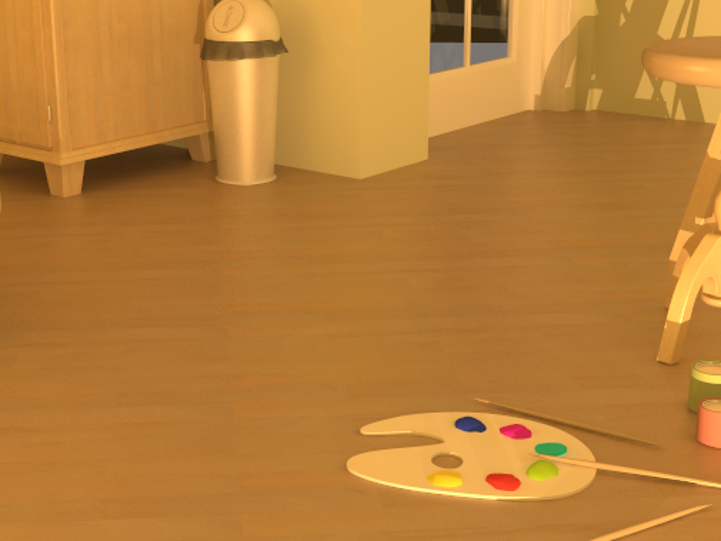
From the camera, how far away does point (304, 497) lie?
6.01 ft

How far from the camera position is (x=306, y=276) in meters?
2.82

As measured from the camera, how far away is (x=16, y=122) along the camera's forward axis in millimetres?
3556

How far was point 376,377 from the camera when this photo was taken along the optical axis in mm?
2265

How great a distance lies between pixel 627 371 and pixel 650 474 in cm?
42

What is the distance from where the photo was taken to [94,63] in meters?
3.52

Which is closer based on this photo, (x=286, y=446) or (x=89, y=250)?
(x=286, y=446)

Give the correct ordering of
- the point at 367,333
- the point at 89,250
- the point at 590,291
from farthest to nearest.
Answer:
the point at 89,250
the point at 590,291
the point at 367,333

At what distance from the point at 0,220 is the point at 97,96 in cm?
50

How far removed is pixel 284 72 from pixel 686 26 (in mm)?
1534

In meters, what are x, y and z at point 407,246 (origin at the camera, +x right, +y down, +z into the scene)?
(0.11, -0.06, 3.05)

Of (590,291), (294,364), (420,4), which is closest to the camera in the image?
(294,364)

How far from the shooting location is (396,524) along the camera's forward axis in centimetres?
176

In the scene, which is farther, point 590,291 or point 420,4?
point 420,4

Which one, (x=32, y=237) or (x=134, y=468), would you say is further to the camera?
(x=32, y=237)

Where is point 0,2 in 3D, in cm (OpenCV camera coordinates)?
(-101, -75, 347)

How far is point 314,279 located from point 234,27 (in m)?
1.02

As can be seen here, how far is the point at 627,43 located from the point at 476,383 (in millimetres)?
2691

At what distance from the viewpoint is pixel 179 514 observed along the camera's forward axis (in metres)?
1.78

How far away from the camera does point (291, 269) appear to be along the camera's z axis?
2.87m

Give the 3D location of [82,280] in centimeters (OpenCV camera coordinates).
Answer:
(-62, 2, 279)

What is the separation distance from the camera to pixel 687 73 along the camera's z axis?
2.20 meters

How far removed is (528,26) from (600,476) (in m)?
3.01
